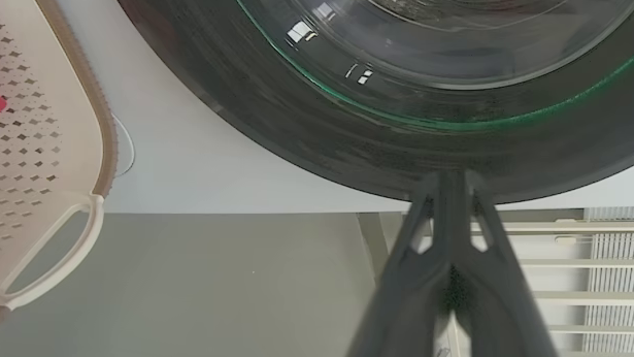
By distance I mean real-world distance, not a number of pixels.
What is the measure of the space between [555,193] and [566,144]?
0.046 meters

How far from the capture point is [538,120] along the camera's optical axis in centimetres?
38.4

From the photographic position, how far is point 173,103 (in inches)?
21.49

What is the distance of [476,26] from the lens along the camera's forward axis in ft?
1.348

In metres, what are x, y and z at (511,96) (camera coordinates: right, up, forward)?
(0.161, 0.068, 0.390)

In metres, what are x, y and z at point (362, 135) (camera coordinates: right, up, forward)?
(0.040, 0.037, 0.440)

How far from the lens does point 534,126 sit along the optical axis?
38.7cm

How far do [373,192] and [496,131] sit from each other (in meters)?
0.128

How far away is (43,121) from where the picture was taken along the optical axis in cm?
55.3

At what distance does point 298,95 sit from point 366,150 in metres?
0.075

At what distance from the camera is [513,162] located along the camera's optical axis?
40.3cm

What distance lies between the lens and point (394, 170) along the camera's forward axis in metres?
0.444

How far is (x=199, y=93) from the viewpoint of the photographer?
0.480 meters

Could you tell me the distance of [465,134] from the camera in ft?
1.353

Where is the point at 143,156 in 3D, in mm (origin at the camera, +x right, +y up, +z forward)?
(-179, 26, 599)
